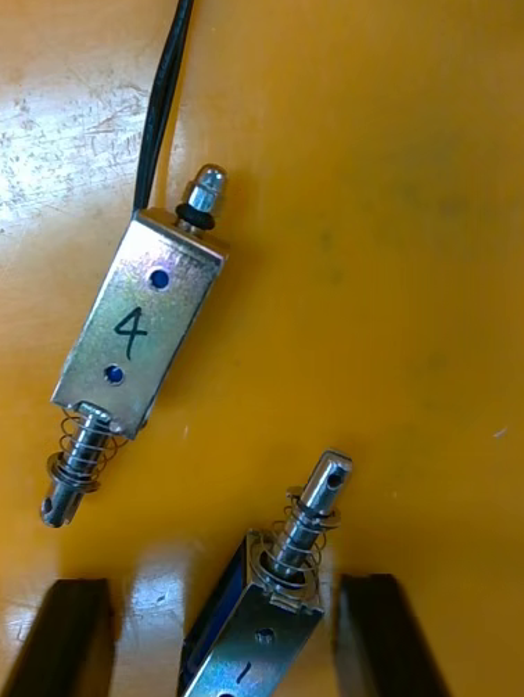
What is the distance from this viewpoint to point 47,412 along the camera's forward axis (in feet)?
0.30

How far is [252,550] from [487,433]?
0.147 feet

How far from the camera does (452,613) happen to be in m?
0.10

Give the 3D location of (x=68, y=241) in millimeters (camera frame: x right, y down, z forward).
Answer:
(-31, -17, 85)

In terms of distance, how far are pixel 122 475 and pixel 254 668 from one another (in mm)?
39

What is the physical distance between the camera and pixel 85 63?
7.8 cm

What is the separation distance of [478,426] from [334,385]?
2.6 centimetres

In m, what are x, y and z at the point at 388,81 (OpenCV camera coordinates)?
(0.019, -0.039, 0.080)

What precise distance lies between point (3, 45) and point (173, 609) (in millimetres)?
100

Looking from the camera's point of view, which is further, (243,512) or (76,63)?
(243,512)

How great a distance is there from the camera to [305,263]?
3.42 inches

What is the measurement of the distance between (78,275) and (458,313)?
0.202 feet

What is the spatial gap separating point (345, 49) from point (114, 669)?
0.12 meters

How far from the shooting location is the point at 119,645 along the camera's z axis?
10.5 centimetres

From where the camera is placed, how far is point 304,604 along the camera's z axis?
88 millimetres

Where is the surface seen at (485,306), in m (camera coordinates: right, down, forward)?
(0.036, -0.007, 0.090)

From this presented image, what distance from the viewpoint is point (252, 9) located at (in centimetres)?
7.7

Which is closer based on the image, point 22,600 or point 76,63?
point 76,63

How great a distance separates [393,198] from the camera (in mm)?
85

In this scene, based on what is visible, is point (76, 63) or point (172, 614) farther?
point (172, 614)

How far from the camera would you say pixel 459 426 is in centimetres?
9.5
